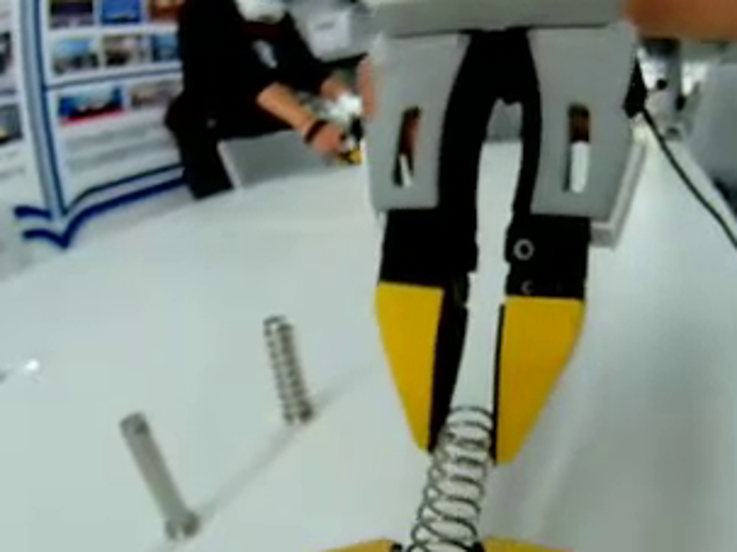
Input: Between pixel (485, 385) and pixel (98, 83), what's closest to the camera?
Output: pixel (485, 385)
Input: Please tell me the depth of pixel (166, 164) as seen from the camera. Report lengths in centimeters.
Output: 243
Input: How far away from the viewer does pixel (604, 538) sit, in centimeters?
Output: 15
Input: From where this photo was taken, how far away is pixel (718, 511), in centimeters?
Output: 15
